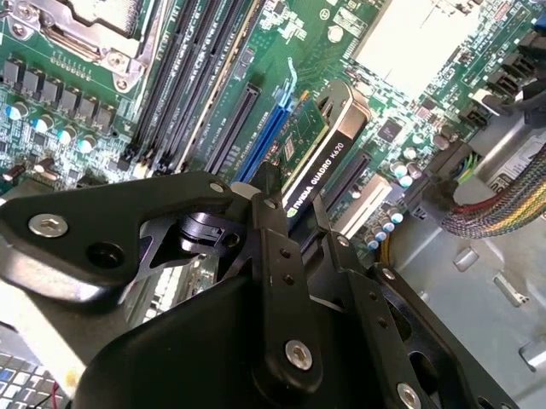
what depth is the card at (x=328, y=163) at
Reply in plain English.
The camera sees the card at (x=328, y=163) at a depth of 5.0 inches.

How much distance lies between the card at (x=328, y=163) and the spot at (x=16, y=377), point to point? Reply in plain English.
The card at (x=328, y=163) and the spot at (x=16, y=377) are 13.3 inches apart.

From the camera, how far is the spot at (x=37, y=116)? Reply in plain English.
The distance from the camera to the spot at (x=37, y=116) is 8.0 inches.

